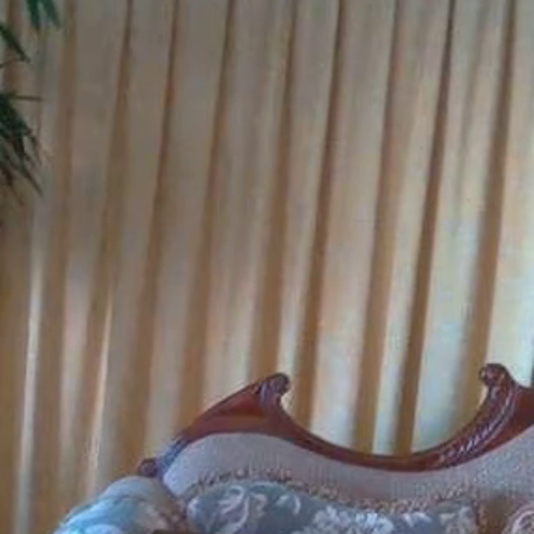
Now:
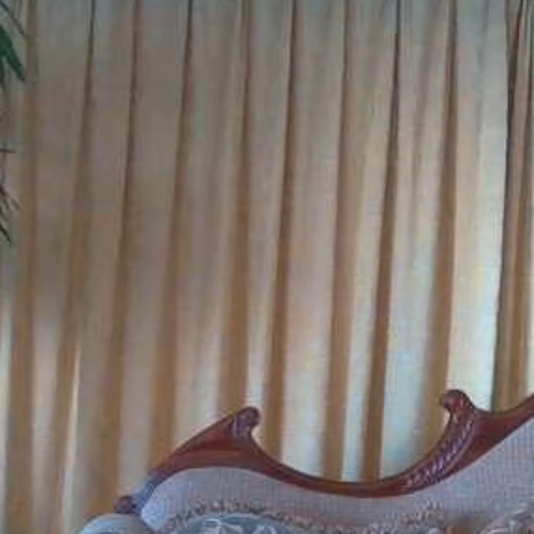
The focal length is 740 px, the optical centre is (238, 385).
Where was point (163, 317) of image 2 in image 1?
[196, 278]
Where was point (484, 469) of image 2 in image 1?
[521, 448]
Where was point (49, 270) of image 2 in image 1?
[82, 226]
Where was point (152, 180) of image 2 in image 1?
[190, 136]
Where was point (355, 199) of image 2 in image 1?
[399, 161]
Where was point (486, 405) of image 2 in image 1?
[527, 381]
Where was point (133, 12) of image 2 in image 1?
out of view
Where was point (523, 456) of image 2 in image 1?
out of view
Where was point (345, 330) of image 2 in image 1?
[383, 298]
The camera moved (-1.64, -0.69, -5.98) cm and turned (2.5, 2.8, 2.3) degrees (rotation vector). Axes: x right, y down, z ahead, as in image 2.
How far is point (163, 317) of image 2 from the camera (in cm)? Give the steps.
Same point in image 1: (196, 278)
Lens distortion: small
Corrected for the turn = (196, 278) rotated by (-2.5, -2.8, -2.3) degrees = (156, 313)
Parallax in x = 156 - 163 = -7 px, too small to triangulate
Estimated depth ≈ 252.5 cm
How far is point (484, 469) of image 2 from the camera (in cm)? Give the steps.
Same point in image 1: (521, 448)
Lens distortion: small
Corrected for the turn = (521, 448) rotated by (-2.5, -2.8, -2.3) degrees = (484, 469)
Parallax in x = 484 - 484 = 0 px, too small to triangulate
Estimated depth ≈ 196.6 cm
